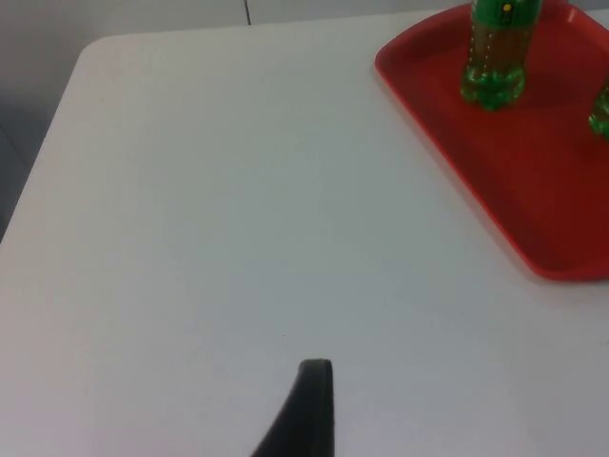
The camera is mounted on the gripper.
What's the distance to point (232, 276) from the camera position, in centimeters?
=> 48.9 cm
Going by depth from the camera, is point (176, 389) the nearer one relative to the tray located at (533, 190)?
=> yes
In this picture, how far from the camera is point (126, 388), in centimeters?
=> 43.1 cm
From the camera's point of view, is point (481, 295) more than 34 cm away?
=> yes
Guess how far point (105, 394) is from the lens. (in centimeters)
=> 43.0 cm
